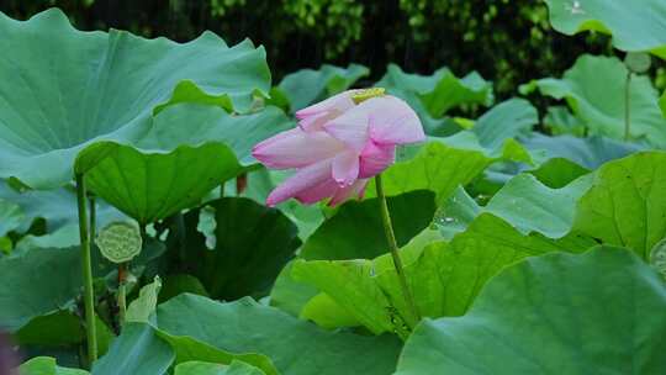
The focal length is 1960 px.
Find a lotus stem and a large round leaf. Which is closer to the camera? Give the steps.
Lotus stem: pixel (86, 270), depth ≈ 282.1 cm
Large round leaf: pixel (176, 158), depth ≈ 316.4 cm
Comparison: 282.1 < 316.4
Closer: lotus stem
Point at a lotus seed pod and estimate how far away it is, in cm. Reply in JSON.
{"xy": [120, 242], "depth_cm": 282.5}
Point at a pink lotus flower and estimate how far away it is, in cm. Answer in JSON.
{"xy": [339, 146], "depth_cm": 240.4}
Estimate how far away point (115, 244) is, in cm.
282.8
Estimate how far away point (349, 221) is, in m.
3.209
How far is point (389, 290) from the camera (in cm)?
259.6
